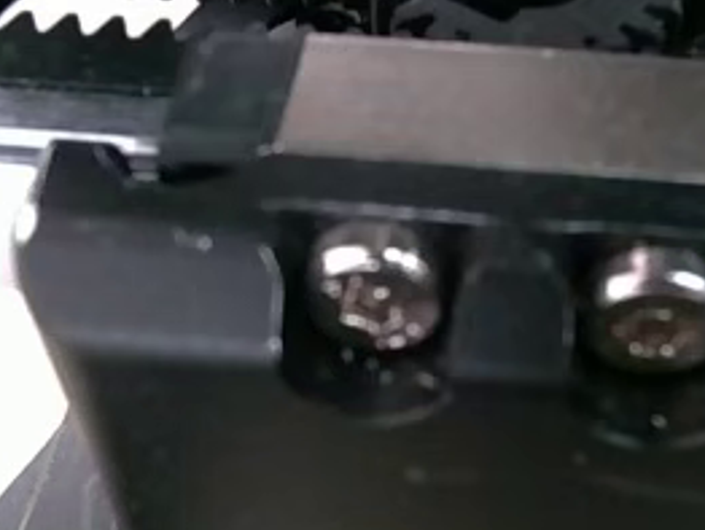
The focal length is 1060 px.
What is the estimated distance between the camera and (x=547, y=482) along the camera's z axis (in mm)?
50

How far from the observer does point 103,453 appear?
5.3 centimetres

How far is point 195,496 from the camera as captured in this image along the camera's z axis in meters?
0.054

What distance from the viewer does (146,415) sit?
5.0cm

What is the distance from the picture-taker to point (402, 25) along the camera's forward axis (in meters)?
0.057

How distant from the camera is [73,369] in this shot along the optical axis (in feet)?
0.161

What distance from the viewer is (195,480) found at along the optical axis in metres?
0.053

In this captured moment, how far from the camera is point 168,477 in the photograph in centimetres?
5.3

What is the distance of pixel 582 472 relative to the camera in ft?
0.163
